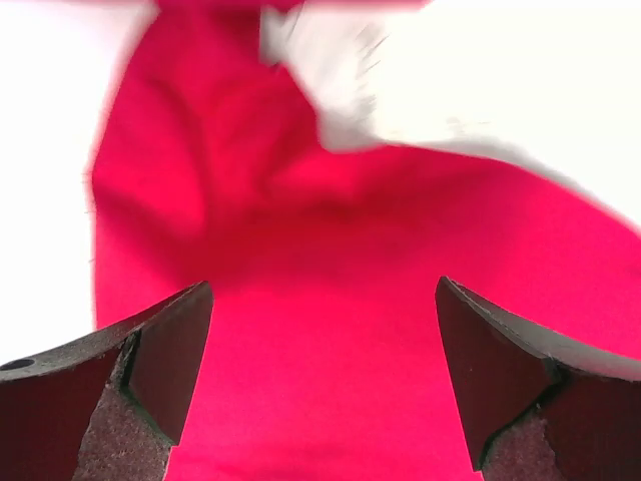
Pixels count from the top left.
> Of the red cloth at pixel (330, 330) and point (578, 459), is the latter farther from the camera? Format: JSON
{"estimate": false}
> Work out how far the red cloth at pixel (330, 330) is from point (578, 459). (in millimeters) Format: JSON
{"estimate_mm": 192}
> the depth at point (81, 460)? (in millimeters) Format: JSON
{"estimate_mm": 73}
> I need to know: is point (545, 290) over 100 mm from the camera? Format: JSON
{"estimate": true}
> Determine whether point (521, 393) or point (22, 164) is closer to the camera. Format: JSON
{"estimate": "point (521, 393)"}
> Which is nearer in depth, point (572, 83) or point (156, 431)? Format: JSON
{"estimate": "point (156, 431)"}
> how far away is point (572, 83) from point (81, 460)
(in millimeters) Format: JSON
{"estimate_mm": 257}
